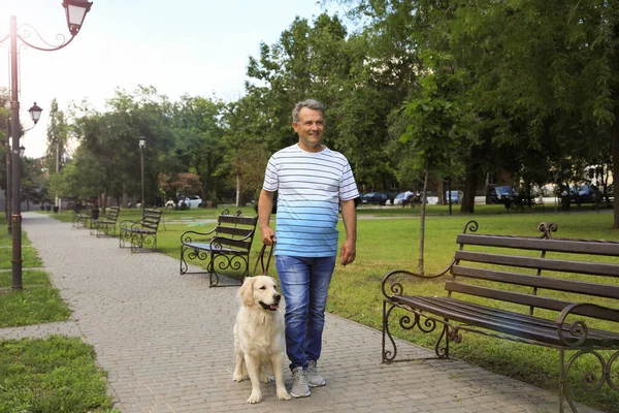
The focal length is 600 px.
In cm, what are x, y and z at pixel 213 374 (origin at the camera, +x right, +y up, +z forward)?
(-80, -139, 500)

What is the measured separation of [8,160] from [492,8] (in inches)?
934

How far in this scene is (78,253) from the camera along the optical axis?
16.3 metres

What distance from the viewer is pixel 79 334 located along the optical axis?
6.48 metres

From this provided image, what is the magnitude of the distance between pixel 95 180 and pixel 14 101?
3342cm

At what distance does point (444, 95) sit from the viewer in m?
9.79

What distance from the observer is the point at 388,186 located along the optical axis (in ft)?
241

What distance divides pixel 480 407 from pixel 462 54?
14.1 metres

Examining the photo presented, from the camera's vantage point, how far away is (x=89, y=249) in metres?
17.6

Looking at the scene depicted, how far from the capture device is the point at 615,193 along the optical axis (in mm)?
19359

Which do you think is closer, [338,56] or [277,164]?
[277,164]

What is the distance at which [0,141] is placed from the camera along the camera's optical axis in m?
36.2

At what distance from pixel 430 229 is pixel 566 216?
406 inches

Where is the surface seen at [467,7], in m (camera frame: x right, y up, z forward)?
(3.88, 4.87, 14.84)

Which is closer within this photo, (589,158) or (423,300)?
(423,300)

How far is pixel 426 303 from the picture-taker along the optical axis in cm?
497

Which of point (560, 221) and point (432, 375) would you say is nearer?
point (432, 375)

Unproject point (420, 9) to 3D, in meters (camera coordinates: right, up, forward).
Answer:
(2.94, 5.20, 16.02)

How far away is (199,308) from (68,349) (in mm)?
2509

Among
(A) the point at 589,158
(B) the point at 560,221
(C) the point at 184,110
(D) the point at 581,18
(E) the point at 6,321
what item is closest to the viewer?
(E) the point at 6,321

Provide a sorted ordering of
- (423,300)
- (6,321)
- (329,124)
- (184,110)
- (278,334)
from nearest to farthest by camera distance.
(278,334) < (423,300) < (6,321) < (329,124) < (184,110)

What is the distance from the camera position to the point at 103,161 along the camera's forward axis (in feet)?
137

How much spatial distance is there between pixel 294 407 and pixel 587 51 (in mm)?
14692
